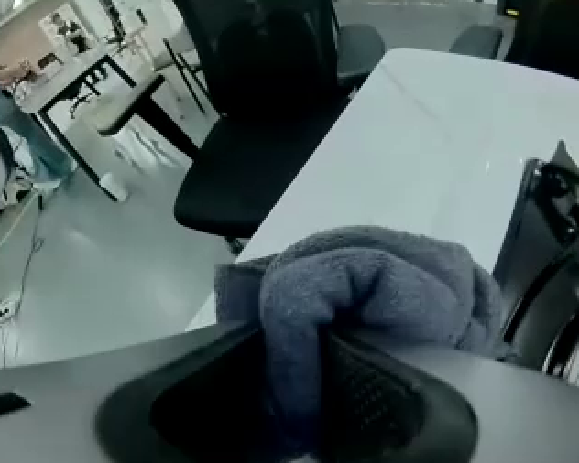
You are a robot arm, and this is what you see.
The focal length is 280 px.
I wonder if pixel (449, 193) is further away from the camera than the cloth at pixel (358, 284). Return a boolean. True
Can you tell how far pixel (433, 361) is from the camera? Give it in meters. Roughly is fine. Around 0.07 meters
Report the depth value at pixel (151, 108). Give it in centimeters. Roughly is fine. Around 65 centimeters
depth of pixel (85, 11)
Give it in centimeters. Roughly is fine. Around 390 centimeters
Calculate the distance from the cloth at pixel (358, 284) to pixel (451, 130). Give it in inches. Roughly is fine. Around 10 inches
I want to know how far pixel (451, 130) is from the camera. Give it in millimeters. Around 254 millimeters
